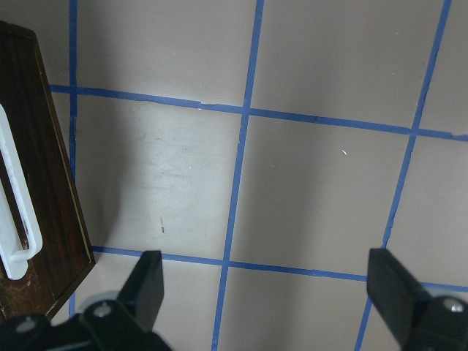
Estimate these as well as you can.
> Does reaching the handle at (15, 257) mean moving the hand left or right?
left
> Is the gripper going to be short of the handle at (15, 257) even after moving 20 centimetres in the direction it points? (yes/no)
No
